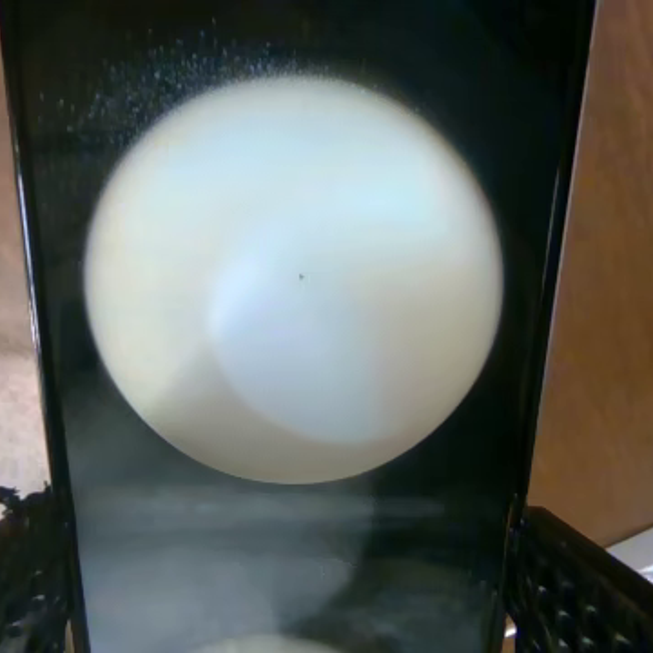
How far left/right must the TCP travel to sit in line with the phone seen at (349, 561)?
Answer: right by 9 mm
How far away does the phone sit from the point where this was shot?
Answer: approximately 91 mm
